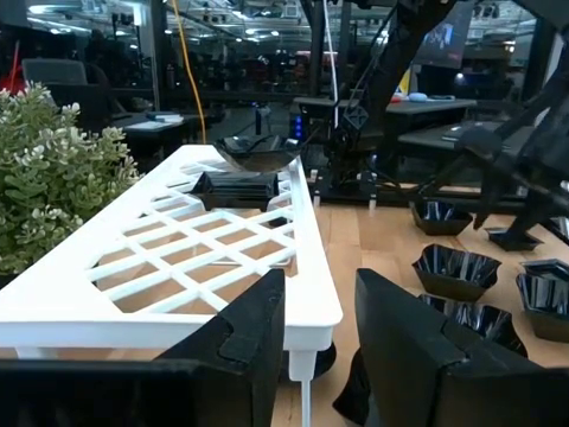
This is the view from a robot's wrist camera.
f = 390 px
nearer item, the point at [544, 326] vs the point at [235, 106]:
point at [544, 326]
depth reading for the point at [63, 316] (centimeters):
14.0
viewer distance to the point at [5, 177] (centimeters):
26.5
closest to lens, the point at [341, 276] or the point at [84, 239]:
point at [84, 239]
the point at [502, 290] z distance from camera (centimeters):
46.3
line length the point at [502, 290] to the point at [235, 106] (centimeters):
296.9
